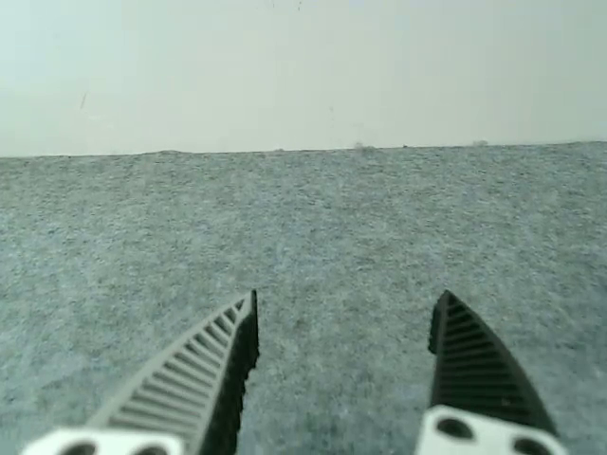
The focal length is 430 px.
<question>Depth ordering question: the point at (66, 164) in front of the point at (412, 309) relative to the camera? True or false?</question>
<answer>False</answer>
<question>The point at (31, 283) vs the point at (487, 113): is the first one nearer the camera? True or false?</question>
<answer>True</answer>
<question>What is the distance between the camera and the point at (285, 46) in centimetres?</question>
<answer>36.8cm</answer>
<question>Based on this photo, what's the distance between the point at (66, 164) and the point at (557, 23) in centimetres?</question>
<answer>45.6cm</answer>
